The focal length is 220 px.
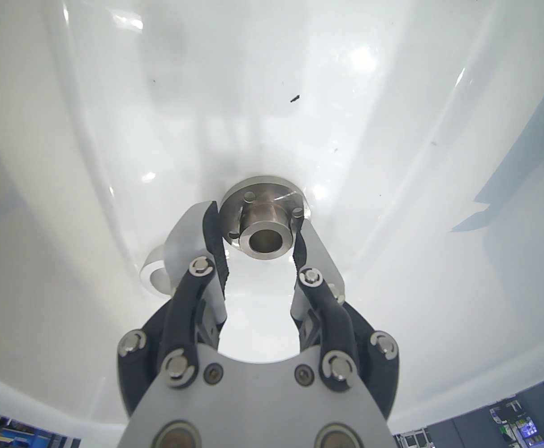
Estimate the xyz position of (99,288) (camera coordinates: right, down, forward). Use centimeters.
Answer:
(-14.4, 5.4, 16.6)

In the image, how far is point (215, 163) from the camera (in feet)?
0.358

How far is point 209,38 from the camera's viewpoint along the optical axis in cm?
7.8

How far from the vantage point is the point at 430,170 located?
12.5cm

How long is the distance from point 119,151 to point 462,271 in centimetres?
28.9

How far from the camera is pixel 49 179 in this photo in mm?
105

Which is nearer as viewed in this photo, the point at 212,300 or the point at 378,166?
the point at 212,300

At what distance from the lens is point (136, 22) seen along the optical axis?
2.84 inches

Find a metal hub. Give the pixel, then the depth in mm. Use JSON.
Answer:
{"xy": [265, 237], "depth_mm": 125}

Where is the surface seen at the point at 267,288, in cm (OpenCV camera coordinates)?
(-0.4, 5.5, 18.3)

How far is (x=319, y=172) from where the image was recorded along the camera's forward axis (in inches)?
4.69

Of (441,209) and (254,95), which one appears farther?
(441,209)

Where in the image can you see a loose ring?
(154, 275)

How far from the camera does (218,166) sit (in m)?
0.110

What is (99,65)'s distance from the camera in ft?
0.259

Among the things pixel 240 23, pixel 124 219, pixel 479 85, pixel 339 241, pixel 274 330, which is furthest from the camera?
pixel 274 330

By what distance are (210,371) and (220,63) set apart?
111mm

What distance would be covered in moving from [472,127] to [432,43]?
53 millimetres

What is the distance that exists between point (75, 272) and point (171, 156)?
0.131 meters
